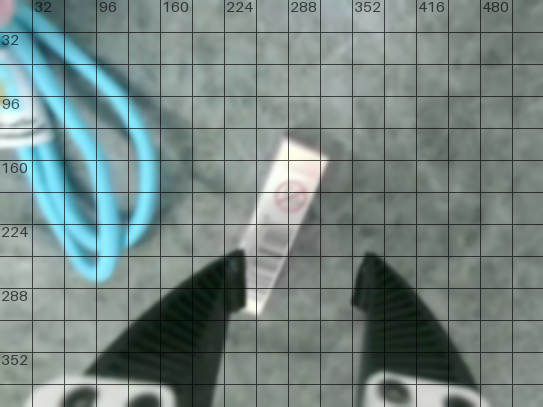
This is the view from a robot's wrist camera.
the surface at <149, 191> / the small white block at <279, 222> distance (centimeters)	5.0
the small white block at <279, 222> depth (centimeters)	15.0
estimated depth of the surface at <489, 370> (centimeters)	16.8
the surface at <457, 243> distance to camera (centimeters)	15.5
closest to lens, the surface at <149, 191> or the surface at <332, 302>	surface at <149, 191>
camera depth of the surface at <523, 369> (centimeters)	16.9
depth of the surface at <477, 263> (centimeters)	15.6
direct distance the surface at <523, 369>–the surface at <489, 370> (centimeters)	1.5
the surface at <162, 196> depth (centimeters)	14.8
